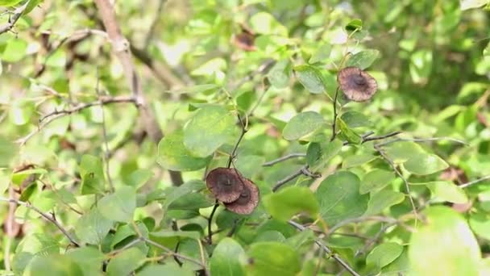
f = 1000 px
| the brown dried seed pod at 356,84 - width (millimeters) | 25 |
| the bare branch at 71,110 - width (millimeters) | 4 |
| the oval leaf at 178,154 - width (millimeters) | 21 |
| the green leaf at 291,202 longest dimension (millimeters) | 26 |
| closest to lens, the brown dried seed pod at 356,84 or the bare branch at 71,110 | brown dried seed pod |
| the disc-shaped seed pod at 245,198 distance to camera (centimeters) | 59.4 |
